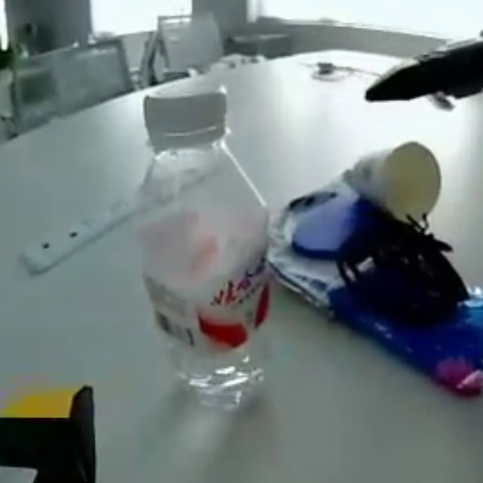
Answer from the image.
> Once the picture is given a quarter turn to the left, is the bottle @ (203,221) positioned lower or higher than the paper cup? Format: JSON
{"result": "lower"}
> Putting the bottle @ (203,221) into the spot the paper cup currently occupies means moving it which way in the image, left or right? Format: JSON
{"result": "right"}
> If the paper cup and the bottle @ (203,221) were towed in a line straight toward the camera, would the bottle @ (203,221) be in front? Format: JSON
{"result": "yes"}
